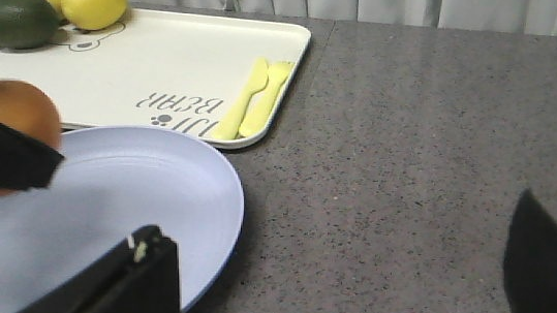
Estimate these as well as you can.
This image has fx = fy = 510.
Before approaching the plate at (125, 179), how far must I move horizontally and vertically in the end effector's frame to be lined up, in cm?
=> The gripper should go 17 cm left and 13 cm down.
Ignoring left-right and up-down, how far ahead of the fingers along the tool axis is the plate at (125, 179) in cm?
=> About 28 cm, forward only.
